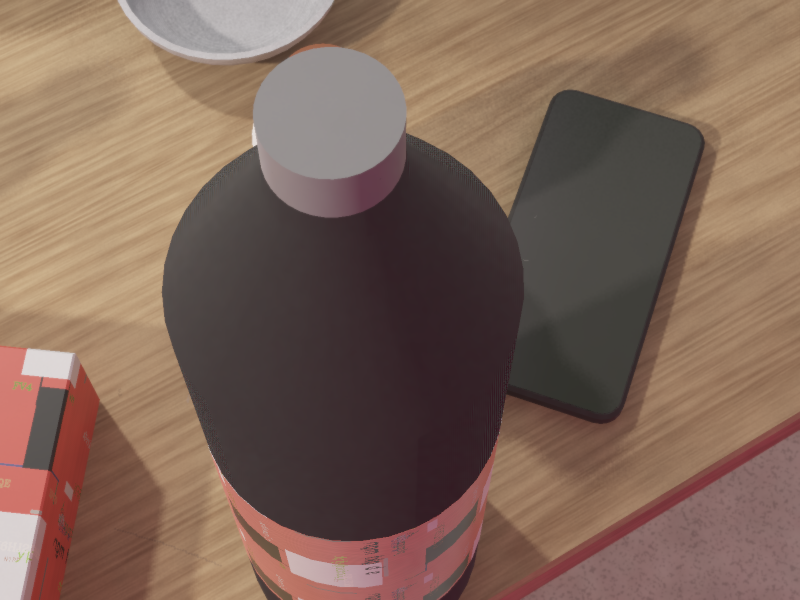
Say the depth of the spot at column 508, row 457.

The z-distance from the camera to the spot at column 508, row 457 is 23.2 inches.

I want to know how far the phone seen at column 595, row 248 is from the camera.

The range from the camera to the phone seen at column 595, row 248 is 24.3 inches.

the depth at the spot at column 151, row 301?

The distance between the lens and the spot at column 151, row 301 is 24.3 inches.

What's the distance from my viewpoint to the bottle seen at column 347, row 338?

The estimated depth of the bottle seen at column 347, row 338 from the camera is 12.8 inches.

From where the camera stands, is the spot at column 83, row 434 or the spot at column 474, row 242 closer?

Of the spot at column 474, row 242 and the spot at column 83, row 434, the one nearer the lens is the spot at column 474, row 242.

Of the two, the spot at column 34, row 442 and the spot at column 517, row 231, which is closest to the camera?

Of the spot at column 517, row 231 and the spot at column 34, row 442, the one nearer the lens is the spot at column 34, row 442.

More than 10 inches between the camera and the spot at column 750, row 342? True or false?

true

